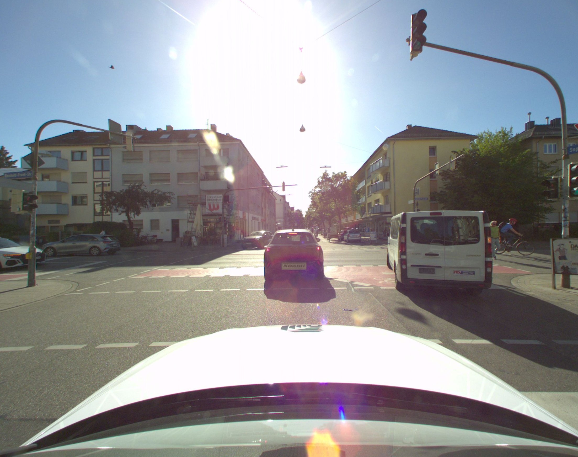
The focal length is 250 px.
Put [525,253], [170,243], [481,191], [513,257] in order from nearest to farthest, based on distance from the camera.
[513,257] → [525,253] → [481,191] → [170,243]

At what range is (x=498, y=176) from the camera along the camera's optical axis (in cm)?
2130

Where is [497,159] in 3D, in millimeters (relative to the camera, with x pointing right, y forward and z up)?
(18876, 22273, 6183)

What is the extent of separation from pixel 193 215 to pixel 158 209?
4457 mm

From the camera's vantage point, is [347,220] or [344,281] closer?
[344,281]

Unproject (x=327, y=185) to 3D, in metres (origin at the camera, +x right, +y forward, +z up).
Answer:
(5.90, 38.80, 6.50)

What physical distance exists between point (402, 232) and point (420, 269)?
0.89 meters

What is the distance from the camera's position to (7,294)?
278 inches

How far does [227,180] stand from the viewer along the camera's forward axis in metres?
30.1

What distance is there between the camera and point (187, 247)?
940 inches

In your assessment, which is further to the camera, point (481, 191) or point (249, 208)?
point (249, 208)

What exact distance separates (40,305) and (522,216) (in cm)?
3155

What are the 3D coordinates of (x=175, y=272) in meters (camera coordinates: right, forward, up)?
(-4.29, 9.82, -1.66)

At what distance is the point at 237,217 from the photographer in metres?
31.2

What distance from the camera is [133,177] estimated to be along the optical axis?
32.3 m

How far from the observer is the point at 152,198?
86.3ft

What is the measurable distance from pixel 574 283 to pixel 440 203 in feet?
84.2

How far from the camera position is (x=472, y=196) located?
876 inches

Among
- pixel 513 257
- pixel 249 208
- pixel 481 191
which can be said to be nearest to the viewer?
pixel 513 257

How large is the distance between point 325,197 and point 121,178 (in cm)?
2698

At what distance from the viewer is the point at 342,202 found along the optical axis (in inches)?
1441

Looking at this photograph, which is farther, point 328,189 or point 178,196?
point 328,189

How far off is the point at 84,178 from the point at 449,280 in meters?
40.3
